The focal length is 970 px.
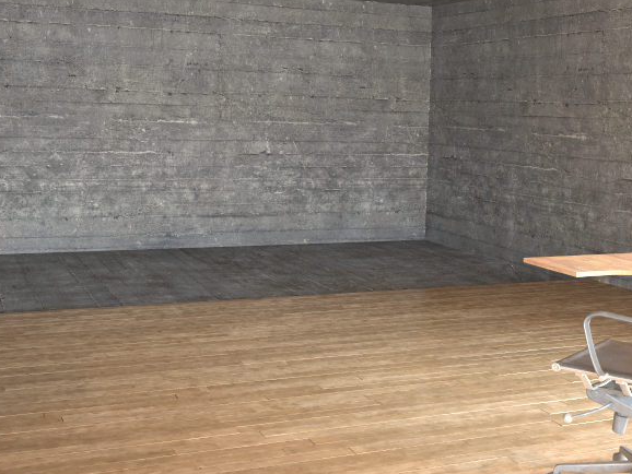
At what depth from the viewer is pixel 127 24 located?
9.31 meters

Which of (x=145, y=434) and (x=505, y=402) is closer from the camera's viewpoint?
(x=145, y=434)

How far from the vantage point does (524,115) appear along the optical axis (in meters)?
8.84

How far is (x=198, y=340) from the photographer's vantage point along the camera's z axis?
5765mm

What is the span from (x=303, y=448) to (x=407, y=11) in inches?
283

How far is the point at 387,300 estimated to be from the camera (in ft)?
22.9

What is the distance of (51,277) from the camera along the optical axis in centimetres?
808

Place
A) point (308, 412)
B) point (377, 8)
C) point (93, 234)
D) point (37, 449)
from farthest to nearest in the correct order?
1. point (377, 8)
2. point (93, 234)
3. point (308, 412)
4. point (37, 449)

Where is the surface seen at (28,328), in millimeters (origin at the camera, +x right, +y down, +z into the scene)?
(-1681, 516, 6002)

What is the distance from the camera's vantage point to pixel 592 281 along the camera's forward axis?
7.91 meters

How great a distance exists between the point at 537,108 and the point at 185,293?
11.6 feet

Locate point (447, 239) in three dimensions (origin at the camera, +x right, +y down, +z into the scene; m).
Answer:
(1.40, 0.03, 10.31)

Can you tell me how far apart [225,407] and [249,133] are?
5.67 m

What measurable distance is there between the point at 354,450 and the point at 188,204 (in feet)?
19.9

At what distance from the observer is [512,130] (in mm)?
9038

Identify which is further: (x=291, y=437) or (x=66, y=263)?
(x=66, y=263)

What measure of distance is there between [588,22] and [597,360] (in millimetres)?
5210

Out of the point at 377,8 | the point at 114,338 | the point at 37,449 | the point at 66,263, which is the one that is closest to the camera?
the point at 37,449

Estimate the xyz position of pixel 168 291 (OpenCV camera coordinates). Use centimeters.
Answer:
(-111, 39, 762)

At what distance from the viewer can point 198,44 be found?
958cm

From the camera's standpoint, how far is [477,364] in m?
5.32

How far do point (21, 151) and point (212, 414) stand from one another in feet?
17.9

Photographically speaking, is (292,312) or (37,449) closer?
(37,449)
